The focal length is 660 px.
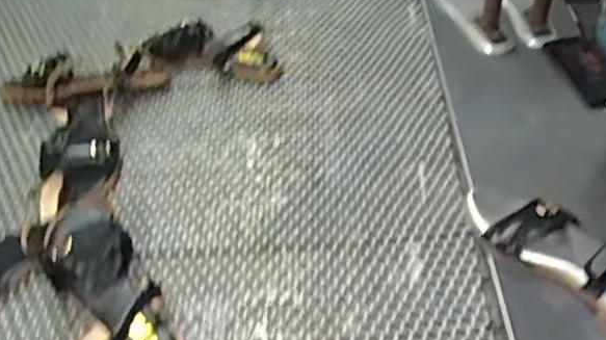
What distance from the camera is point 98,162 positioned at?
0.864 m

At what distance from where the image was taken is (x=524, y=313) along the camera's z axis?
694 millimetres

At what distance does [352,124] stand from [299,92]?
0.373ft

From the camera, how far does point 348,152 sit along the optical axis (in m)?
0.897

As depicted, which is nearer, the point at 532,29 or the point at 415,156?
the point at 415,156

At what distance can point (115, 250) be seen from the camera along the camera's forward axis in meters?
0.737

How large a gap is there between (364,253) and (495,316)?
16.7cm

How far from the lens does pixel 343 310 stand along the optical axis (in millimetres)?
710

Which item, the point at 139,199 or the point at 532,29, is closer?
the point at 139,199

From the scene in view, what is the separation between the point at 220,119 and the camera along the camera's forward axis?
38.06 inches

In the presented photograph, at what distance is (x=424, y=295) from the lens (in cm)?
71.6

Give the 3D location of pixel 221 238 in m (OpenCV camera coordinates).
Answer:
(-0.098, 0.083, 0.805)

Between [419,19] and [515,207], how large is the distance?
49.0 cm

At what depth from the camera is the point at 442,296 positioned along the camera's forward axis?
71.1cm

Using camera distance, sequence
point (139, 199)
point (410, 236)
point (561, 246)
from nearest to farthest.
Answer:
point (561, 246)
point (410, 236)
point (139, 199)

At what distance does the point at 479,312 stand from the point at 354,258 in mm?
156

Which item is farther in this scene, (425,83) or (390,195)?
(425,83)

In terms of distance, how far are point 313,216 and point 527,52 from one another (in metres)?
0.452

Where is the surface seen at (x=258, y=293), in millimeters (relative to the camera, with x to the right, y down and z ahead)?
(-49, 137, 735)

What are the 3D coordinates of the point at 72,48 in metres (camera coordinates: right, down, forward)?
(-0.391, -0.206, 1.157)

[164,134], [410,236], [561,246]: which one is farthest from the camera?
[164,134]

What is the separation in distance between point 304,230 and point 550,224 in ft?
0.947

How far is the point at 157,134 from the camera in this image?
0.950 m
